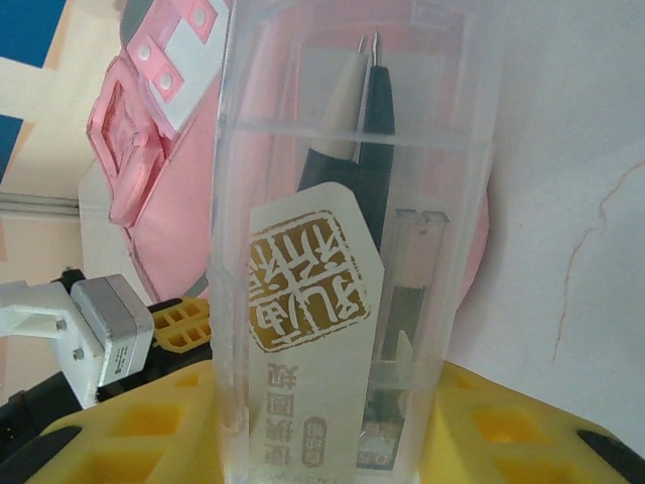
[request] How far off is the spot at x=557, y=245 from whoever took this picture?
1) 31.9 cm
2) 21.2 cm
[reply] 2) 21.2 cm
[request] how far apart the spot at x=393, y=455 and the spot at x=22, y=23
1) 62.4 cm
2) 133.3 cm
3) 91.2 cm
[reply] 1) 62.4 cm
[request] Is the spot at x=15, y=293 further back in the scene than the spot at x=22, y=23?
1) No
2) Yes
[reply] 1) No
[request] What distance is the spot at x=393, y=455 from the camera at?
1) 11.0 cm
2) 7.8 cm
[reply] 2) 7.8 cm
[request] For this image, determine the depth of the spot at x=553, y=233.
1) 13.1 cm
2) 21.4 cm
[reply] 2) 21.4 cm
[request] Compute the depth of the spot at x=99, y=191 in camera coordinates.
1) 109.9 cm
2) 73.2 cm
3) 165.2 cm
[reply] 2) 73.2 cm
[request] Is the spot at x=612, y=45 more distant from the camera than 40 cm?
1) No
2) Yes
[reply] 1) No
